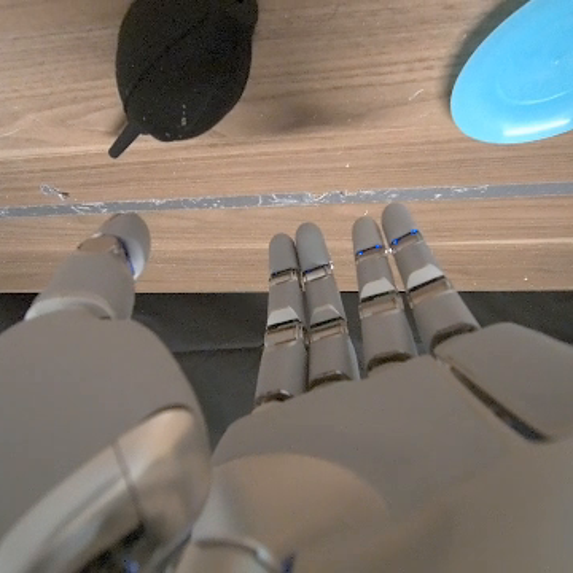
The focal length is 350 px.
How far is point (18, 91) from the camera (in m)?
0.207
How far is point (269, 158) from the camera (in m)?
0.256
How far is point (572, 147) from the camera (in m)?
0.236
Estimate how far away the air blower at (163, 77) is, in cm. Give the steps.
True span: about 5.3 cm
Edges: (117, 75), (245, 83)
Span in pixels = sqrt((245 - 117)^2 + (83 - 75)^2) = 128 px
Depth = focal length * true span / span in pixels = 350 * 5.3 / 128 = 14.5 cm
